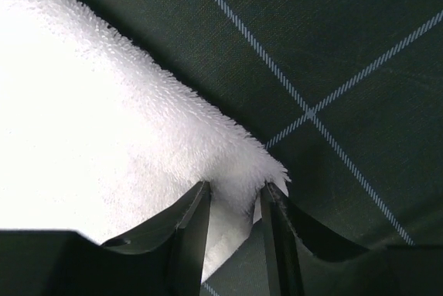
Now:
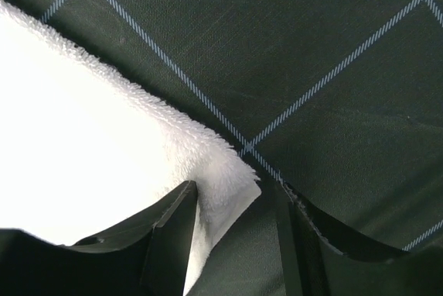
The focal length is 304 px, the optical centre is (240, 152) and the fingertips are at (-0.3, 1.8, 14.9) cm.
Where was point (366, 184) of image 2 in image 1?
[441, 164]
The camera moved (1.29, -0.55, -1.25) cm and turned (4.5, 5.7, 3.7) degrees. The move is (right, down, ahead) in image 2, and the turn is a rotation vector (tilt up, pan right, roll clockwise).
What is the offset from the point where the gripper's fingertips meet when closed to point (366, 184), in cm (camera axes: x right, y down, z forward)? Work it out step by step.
Same point in image 1: (441, 164)
Lens distortion: small
With the camera's turn undone = (441, 164) rotated by (-4.5, -5.7, -3.7) degrees = (402, 175)
Shift in x = 402 − 366 = 36 px
Pixels from centre = 402 − 240 = 162 px
Depth = (focal length × move right − pixels from centre × move ahead) / shift = (304 × 1.29 − 162 × (-1.25)) / 36 = (392.16 − (-202.5)) / 36 = 594.66 / 36 = 16.5 cm
Right of the camera = (x − centre x) × depth / focal length = (366 − 240) × 16.5 / 304 = 6.8 cm
Down from the camera = (y − centre y) × depth / focal length = (184 − 152) × 16.5 / 304 = 1.7 cm
Offset = (right, down, depth) − fingertips = (6.8, 1.7, 16.5) − (-0.3, 1.8, 14.9) = (7.1, -0.1, 1.6) cm
Between the fingers? no
